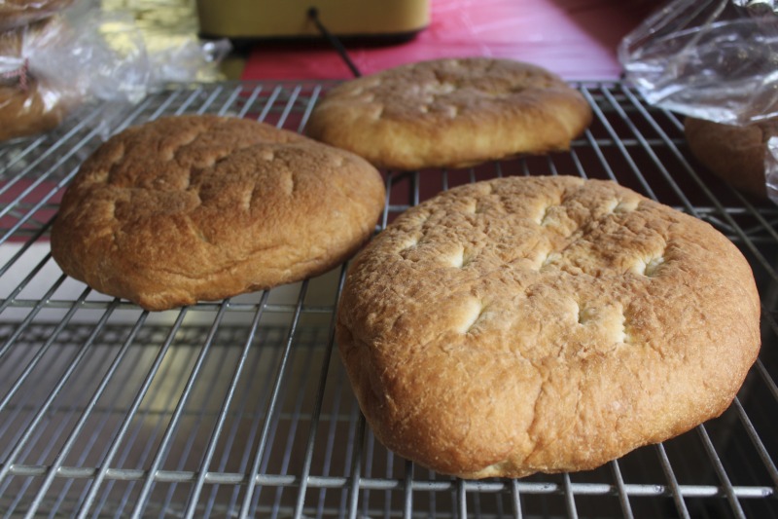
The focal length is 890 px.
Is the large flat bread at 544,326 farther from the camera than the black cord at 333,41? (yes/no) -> no
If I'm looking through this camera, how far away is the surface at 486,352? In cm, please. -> approximately 44.5 cm
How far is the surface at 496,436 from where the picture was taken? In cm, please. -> approximately 43.1 cm
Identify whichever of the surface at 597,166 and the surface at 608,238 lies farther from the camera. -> the surface at 597,166
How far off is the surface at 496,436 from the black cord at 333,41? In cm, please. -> approximately 55.3 cm
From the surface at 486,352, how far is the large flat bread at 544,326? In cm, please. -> approximately 3.4 cm
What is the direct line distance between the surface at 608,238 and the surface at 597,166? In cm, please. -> approximately 30.0 cm
